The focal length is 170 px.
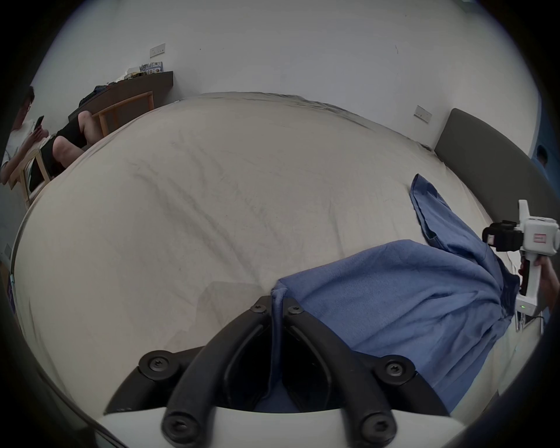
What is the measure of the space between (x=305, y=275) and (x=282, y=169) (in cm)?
15.8

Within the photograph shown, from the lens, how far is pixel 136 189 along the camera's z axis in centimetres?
16.5

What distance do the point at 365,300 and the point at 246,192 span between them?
0.16 meters

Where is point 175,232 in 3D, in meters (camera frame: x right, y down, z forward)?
(-0.098, 0.007, 0.136)

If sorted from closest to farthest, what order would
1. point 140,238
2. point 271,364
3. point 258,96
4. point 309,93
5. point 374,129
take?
point 271,364 → point 140,238 → point 374,129 → point 258,96 → point 309,93

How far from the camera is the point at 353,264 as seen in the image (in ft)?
0.43

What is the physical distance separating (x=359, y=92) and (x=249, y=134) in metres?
1.09

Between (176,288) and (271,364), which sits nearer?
(271,364)

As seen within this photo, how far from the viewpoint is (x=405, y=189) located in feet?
0.87

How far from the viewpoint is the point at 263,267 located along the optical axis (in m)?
0.13

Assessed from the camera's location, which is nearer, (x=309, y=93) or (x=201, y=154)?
(x=201, y=154)

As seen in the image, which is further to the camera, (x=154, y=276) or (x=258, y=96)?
(x=258, y=96)

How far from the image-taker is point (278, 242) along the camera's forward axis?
0.14 m

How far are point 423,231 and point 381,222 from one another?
0.277ft

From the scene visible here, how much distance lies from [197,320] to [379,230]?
201mm

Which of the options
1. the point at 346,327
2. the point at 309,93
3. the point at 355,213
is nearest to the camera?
the point at 346,327

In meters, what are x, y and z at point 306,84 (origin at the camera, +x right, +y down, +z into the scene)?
(0.180, -0.960, 0.860)

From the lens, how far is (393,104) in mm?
822

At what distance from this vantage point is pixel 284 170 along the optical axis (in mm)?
225

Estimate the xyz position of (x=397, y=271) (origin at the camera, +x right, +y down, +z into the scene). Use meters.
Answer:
(0.116, 0.047, 0.134)

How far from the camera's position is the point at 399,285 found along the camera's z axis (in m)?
0.12

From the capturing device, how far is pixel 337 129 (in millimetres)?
462

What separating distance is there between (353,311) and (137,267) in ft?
0.60
